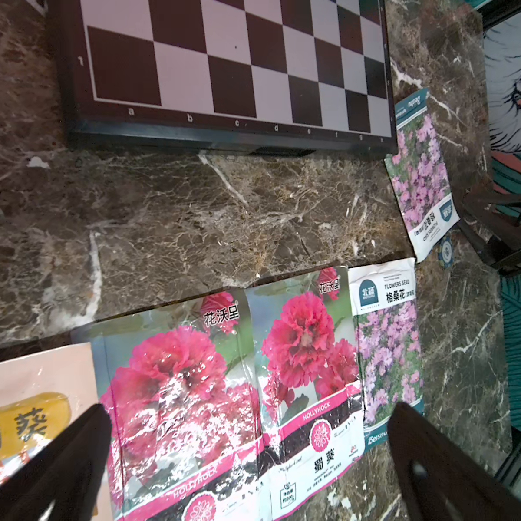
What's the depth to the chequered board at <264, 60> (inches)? 8 in.
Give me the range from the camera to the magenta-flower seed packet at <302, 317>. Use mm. 240 mm.
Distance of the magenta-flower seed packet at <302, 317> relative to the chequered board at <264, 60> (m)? 0.18 m.
